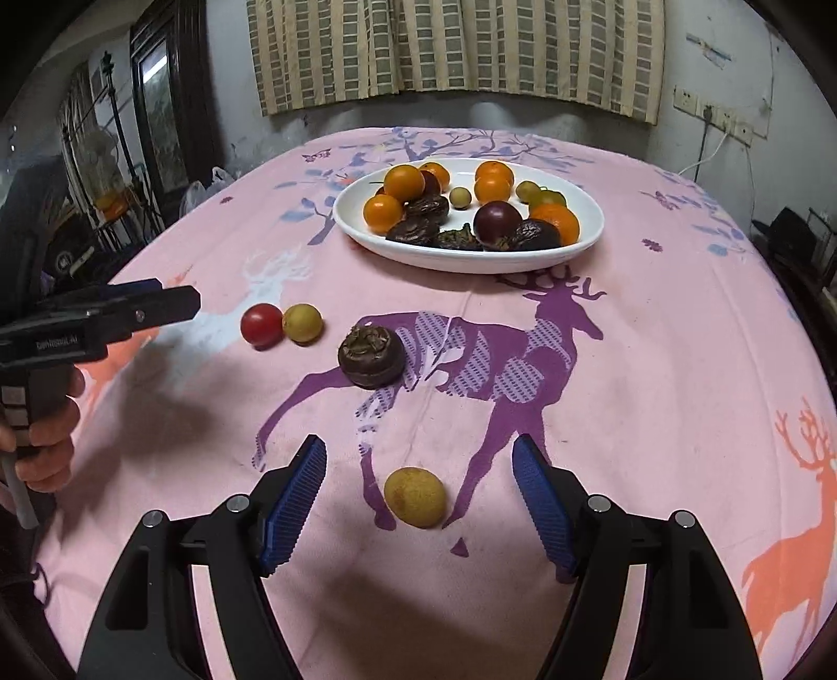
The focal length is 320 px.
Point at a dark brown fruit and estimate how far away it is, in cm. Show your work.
Position in the image: (370, 355)
Edges: (338, 357), (405, 357)
Span in the image = 405 − 338 = 67 px
Actual span ≈ 3.7 cm
Depth = focal length × actual span ÷ span in the image = 320 × 3.7 ÷ 67 = 17.7 cm
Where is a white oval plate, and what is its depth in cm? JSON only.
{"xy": [359, 192], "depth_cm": 31.1}
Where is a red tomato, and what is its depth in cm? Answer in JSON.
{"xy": [262, 319], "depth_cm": 19.4}
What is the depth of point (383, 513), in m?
0.133
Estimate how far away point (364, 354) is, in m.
0.170
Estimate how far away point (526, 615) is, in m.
0.095
